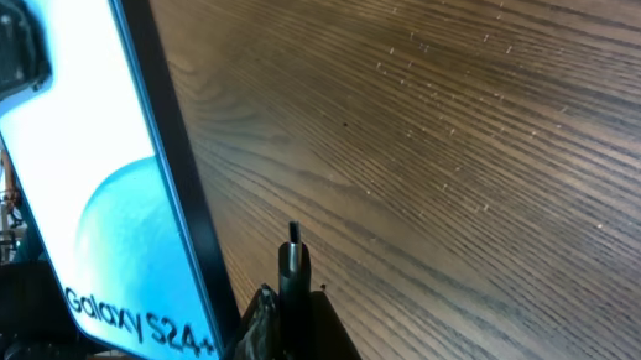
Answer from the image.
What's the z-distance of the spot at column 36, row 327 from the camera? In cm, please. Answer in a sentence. The spot at column 36, row 327 has a depth from the camera of 29.4 centimeters.
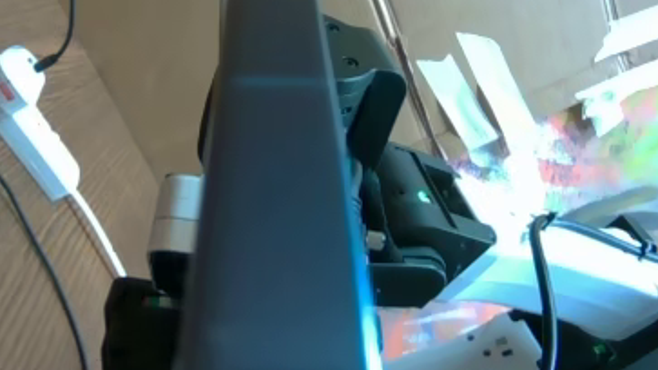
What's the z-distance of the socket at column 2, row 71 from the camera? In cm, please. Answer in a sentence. The socket at column 2, row 71 has a depth from the camera of 49.0 centimeters.
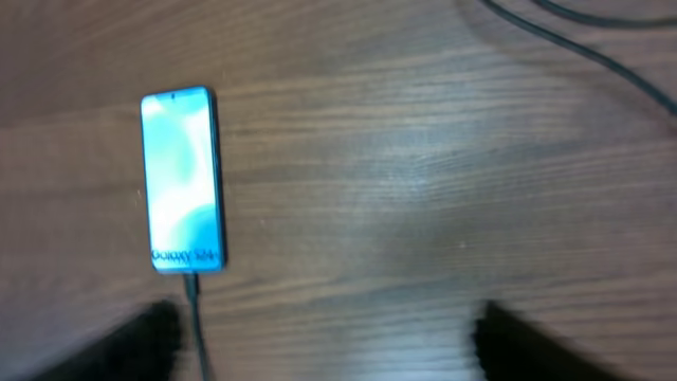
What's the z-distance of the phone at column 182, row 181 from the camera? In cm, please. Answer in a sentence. The phone at column 182, row 181 has a depth from the camera of 30.2 centimeters.
